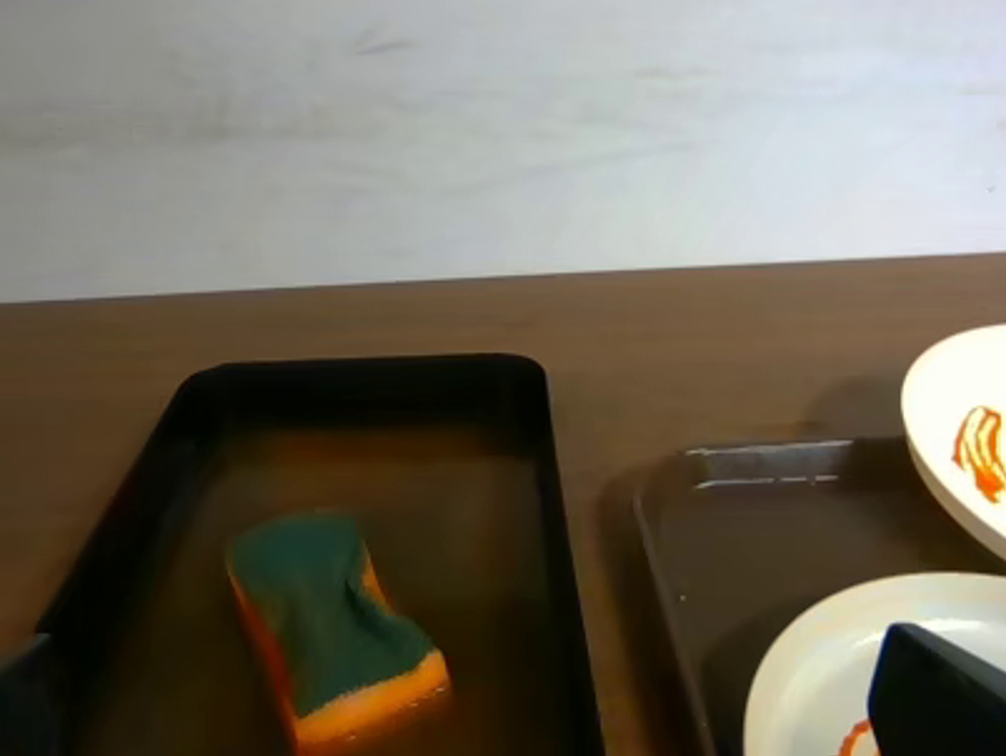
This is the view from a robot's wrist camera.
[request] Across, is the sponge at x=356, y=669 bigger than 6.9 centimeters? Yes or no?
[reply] no
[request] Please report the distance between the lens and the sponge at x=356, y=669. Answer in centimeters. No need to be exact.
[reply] 28
